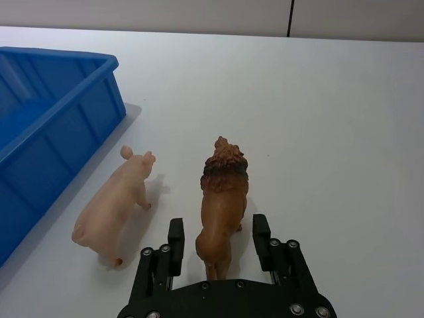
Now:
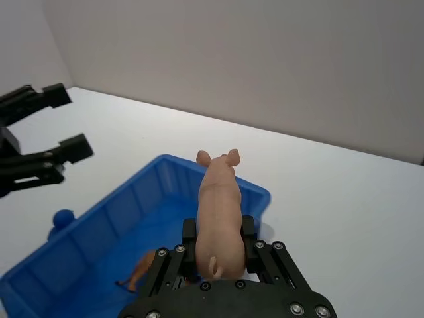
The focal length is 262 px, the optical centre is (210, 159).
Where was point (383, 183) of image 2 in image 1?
[250, 54]
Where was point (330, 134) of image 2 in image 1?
[204, 21]
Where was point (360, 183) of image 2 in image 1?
[229, 57]
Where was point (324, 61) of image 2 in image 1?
out of view
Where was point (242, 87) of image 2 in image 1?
out of view
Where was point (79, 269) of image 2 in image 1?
out of view
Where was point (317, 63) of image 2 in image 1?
out of view
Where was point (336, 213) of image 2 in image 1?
[204, 84]
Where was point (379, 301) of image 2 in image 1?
[234, 137]
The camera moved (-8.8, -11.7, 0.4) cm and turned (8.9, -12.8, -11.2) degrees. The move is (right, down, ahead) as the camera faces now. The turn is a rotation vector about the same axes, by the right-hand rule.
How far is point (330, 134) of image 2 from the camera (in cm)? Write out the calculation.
Same point in image 1: (204, 21)
Lens distortion: small
With the camera's turn undone = (204, 21) rotated by (-8.9, 12.8, 11.2) degrees = (284, 73)
Shift in y = 73 - 134 = -61 px
Pixels from centre = 73 - 159 = -86 px
Depth = (focal length · move down - pixels from centre · move ahead) / shift = (262 · (-11.7) - (-86) · 0.4) / (-61) = (-3065.4 - (-34.4)) / (-61) = -3031 / (-61) = 49.7 cm
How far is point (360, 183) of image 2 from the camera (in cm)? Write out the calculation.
Same point in image 1: (229, 57)
Lens distortion: small
With the camera's turn undone = (229, 57) rotated by (-8.9, 12.8, 11.2) degrees = (303, 109)
Shift in y = 109 - 183 = -74 px
Pixels from centre = 109 - 159 = -50 px
Depth = (focal length · move down - pixels from centre · move ahead) / shift = (262 · (-11.7) - (-50) · 0.4) / (-74) = (-3065.4 - (-20)) / (-74) = -3045.4 / (-74) = 41.2 cm
